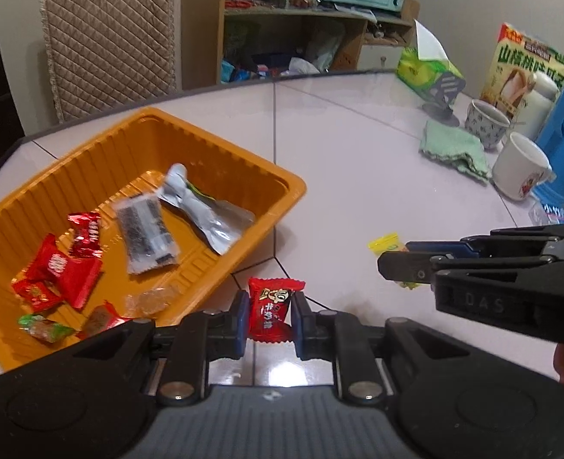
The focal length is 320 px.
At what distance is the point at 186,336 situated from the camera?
84mm

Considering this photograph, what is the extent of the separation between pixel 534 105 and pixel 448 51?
794 mm

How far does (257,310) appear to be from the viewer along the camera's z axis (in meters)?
0.149

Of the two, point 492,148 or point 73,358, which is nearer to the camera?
point 73,358

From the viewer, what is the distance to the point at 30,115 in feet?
3.125

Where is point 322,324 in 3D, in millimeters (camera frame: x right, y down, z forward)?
(14, 32, 104)

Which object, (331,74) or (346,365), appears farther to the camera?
(331,74)

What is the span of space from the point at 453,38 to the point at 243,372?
136.3 cm

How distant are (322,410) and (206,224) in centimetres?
25.4

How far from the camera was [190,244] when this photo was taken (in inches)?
11.59

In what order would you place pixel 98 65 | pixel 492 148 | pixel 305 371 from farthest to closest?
pixel 98 65, pixel 492 148, pixel 305 371

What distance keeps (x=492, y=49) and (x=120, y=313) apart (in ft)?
4.373

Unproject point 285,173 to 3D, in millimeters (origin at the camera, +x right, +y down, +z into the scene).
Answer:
(3, -49, 280)

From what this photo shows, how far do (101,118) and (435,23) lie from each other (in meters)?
1.300

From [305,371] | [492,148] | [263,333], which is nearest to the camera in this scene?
[263,333]

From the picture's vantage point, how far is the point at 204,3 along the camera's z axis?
810 mm

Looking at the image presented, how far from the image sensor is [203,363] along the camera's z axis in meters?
0.071

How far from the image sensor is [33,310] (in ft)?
0.673

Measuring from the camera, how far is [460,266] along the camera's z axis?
0.143 metres

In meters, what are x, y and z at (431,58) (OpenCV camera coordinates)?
(0.325, -0.364, 0.569)

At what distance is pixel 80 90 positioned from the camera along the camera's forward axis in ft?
2.660

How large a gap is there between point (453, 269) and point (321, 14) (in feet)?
3.496

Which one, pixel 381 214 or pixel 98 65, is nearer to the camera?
pixel 381 214
